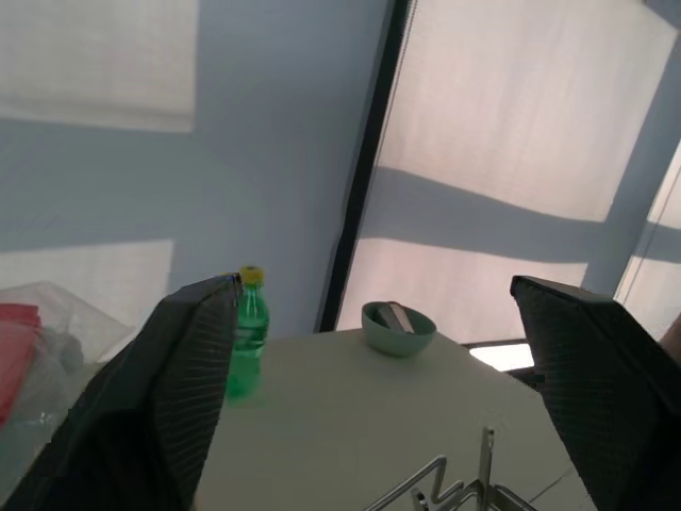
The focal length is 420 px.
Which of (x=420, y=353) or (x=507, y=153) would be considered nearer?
(x=420, y=353)

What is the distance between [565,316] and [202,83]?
703mm

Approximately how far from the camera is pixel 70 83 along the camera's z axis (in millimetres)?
562

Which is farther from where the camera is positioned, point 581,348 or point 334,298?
point 334,298

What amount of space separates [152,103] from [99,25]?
0.379ft

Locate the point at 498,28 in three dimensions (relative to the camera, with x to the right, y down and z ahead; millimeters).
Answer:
(368, -539, 973)

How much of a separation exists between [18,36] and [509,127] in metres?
1.030

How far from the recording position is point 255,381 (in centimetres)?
51.2

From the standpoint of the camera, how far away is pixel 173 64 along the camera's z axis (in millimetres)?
629

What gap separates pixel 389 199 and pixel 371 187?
2.64 inches

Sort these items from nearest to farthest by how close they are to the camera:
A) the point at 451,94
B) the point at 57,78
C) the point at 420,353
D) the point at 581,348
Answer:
the point at 581,348 < the point at 57,78 < the point at 420,353 < the point at 451,94

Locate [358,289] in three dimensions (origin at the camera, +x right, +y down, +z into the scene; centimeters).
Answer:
(4.2, 7.5, 103.8)

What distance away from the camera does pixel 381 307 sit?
75.9cm

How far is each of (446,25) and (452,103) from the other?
16.8 centimetres

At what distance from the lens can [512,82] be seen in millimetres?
1056

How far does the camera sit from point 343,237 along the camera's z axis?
0.974m

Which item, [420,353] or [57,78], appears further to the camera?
[420,353]

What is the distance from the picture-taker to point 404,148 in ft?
3.143

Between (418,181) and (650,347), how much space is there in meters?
0.980

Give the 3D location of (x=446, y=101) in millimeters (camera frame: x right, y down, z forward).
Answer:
(244, -364, 971)

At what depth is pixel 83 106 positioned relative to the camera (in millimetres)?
579

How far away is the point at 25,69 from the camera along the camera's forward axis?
527mm

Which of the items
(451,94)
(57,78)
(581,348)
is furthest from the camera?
(451,94)
